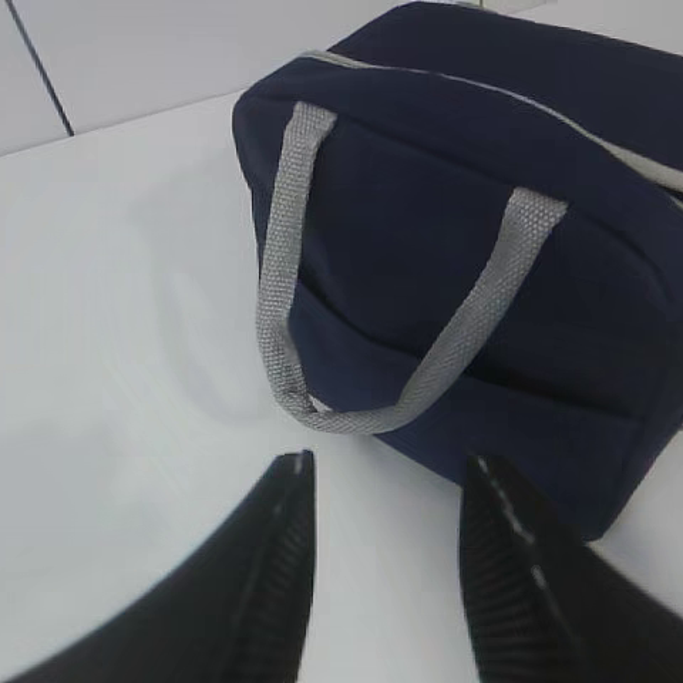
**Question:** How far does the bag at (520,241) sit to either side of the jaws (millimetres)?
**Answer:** 42 right

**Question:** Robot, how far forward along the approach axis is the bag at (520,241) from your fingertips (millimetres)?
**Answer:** 115

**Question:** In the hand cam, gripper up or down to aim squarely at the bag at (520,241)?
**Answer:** up

